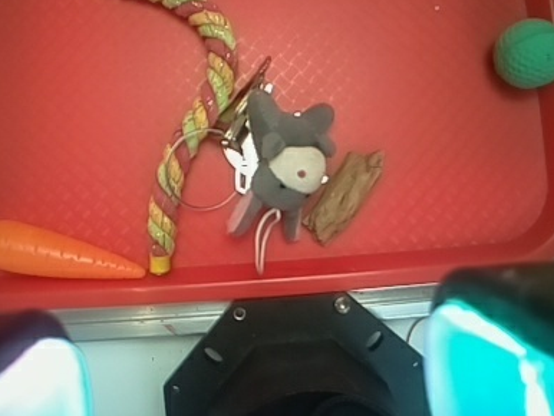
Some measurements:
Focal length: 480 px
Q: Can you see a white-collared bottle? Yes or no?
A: No
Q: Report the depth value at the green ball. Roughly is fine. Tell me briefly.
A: Close to 28 centimetres.
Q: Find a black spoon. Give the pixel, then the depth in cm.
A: The camera can't see the black spoon from here.
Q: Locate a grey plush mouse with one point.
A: (x=283, y=164)
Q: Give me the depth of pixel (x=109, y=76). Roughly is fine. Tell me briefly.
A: Maybe 30 centimetres.
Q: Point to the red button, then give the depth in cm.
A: I don't see a red button.
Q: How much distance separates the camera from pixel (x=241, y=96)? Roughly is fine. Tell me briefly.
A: 30 centimetres.
